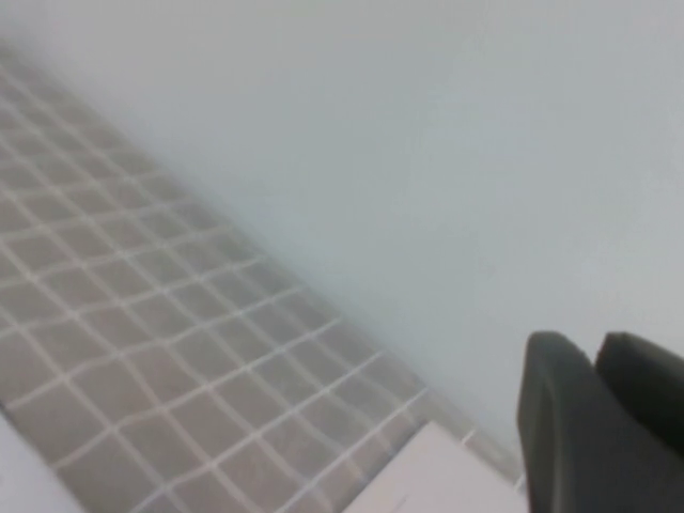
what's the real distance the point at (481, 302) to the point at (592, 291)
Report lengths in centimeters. Approx. 8 cm.
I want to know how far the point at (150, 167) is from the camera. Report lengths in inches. Approx. 25 in.
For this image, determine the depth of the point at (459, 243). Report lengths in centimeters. Approx. 48 cm.
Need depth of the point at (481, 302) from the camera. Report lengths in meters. Approx. 0.48 m.
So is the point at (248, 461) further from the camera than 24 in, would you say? No.
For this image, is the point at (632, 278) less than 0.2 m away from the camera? No.
